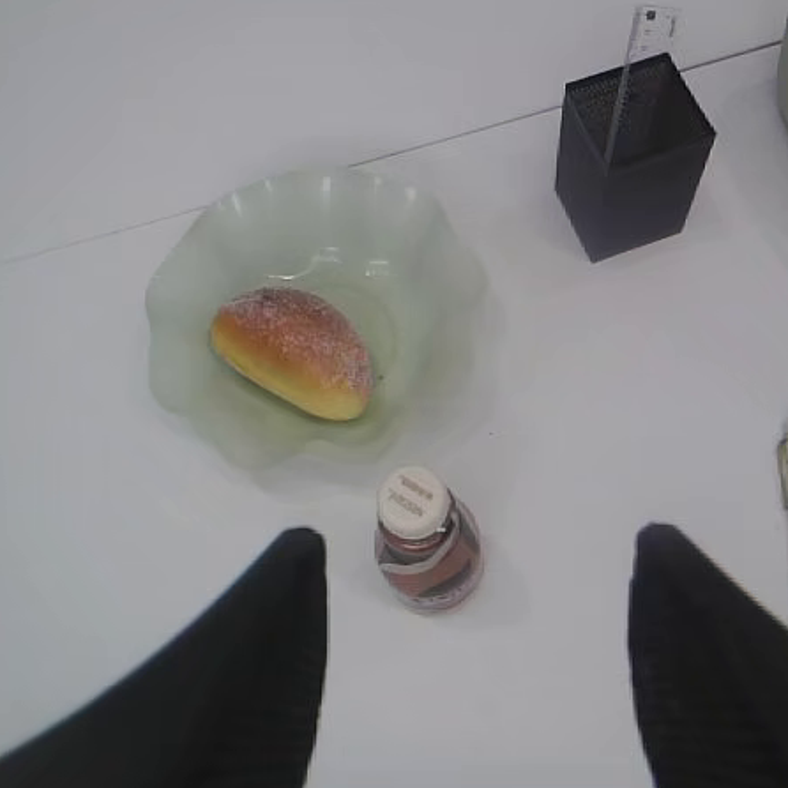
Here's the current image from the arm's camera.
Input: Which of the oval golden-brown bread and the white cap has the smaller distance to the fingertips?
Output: The white cap
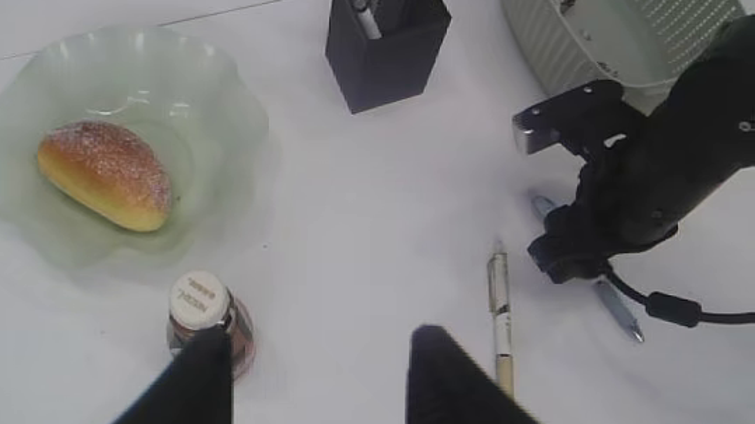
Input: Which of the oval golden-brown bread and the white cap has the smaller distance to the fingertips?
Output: The white cap
